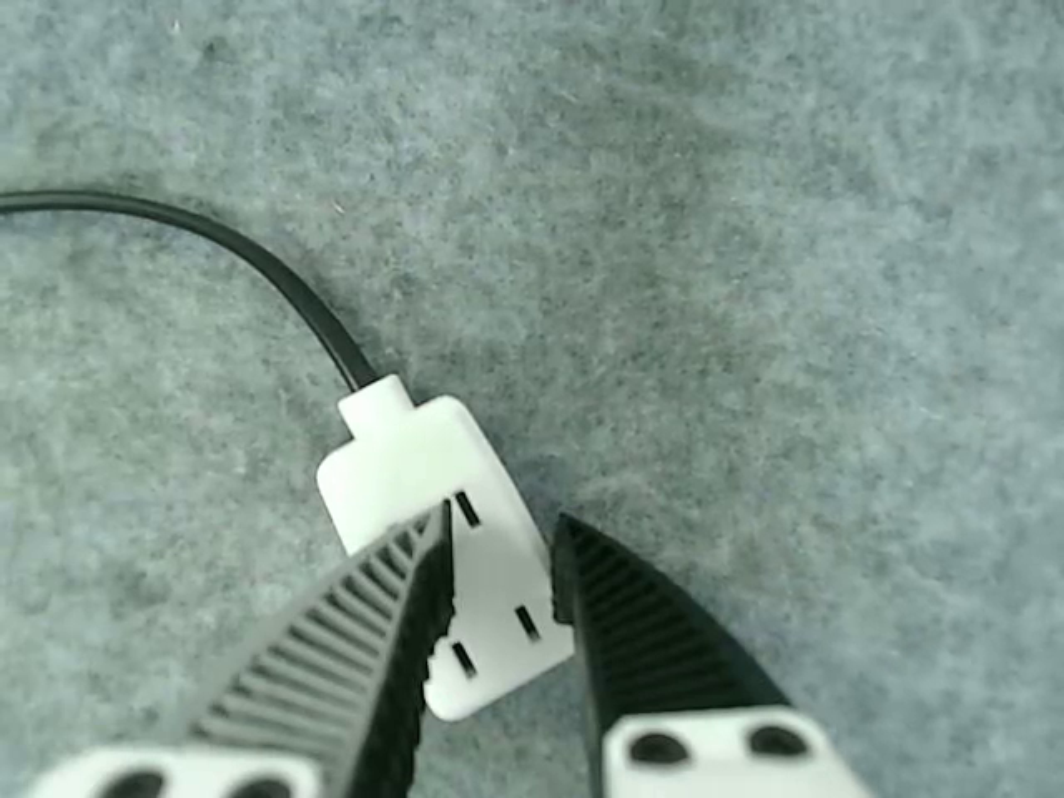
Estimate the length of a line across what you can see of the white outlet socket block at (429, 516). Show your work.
Real span: about 5.7 cm
Endpoints: (361, 390), (520, 683)
Apparent span = sqrt((520 - 361)^2 + (683 - 390)^2) = 333 px
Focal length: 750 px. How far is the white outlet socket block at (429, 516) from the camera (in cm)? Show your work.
Distance from the camera = focal length * real span / apparent span = 750 * 5.7 / 333 = 12.8 cm
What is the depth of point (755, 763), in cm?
7.1
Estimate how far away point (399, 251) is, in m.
0.138
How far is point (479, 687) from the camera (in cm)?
12.8
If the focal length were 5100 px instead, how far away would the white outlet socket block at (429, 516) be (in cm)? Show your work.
Distance from the camera = focal length * real span / apparent span = 5100 * 5.7 / 333 = 87.3 cm
